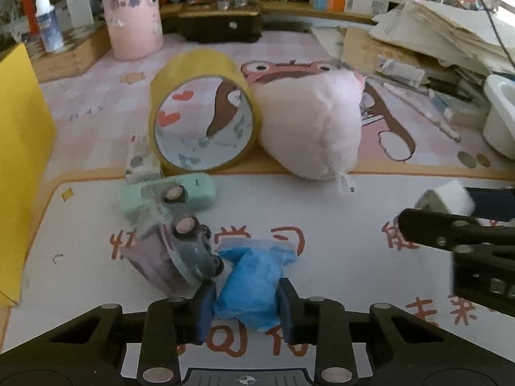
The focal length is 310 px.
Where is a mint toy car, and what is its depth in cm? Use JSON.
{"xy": [170, 198], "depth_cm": 17.1}
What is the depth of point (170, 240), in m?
0.149
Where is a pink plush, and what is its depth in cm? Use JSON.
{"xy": [313, 123], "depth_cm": 18.7}
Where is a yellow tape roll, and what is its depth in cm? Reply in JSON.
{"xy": [203, 115], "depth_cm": 29.5}
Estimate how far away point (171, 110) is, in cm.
30.2
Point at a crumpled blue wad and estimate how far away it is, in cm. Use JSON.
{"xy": [250, 290], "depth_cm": 13.7}
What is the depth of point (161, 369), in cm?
6.2
